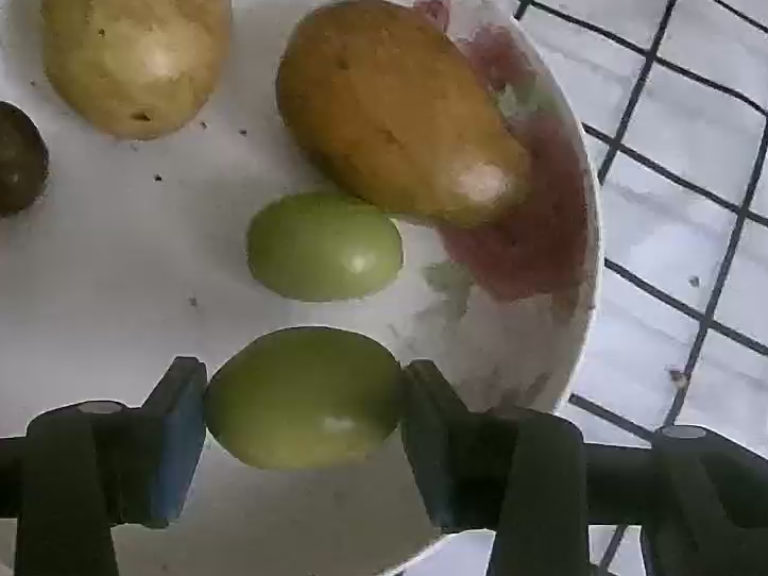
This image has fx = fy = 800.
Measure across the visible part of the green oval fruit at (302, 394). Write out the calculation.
True size: about 2.7 cm
Edges: (300, 327), (306, 467)
Size in pixels = sqrt((306 - 300)^2 + (467 - 327)^2) = 140 px
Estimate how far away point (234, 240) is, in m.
0.215
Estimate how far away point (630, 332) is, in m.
0.203
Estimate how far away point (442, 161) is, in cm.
19.1
